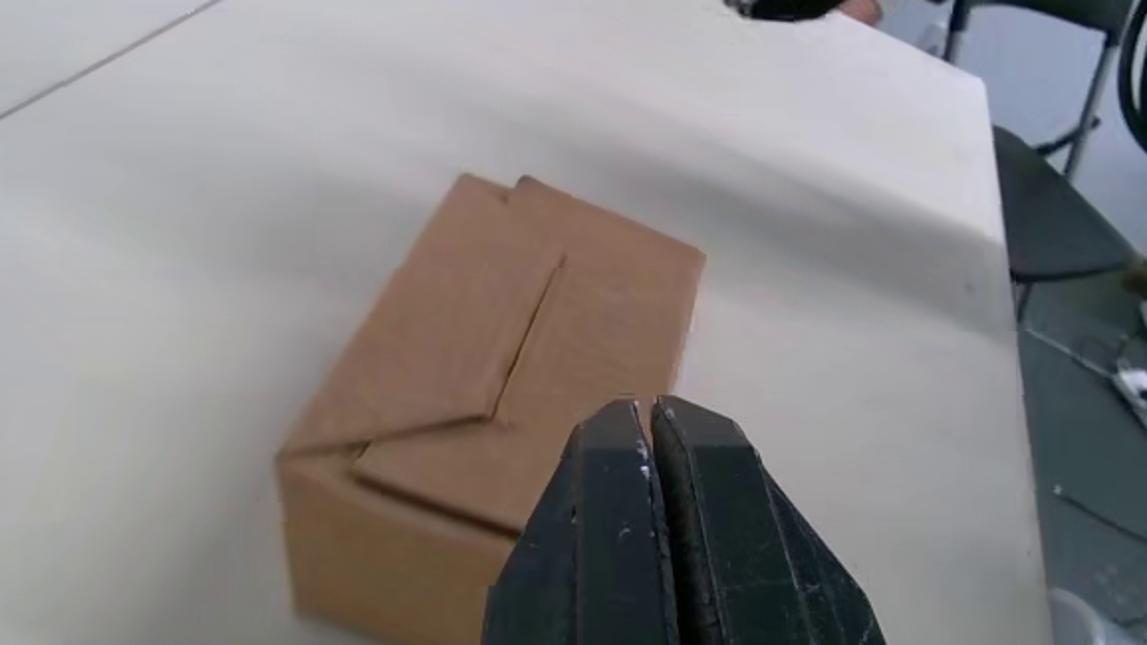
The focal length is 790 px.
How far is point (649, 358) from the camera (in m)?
0.176
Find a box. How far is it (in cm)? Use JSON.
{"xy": [534, 308], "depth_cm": 17.7}
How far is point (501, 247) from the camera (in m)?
0.190
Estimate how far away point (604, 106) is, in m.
0.404
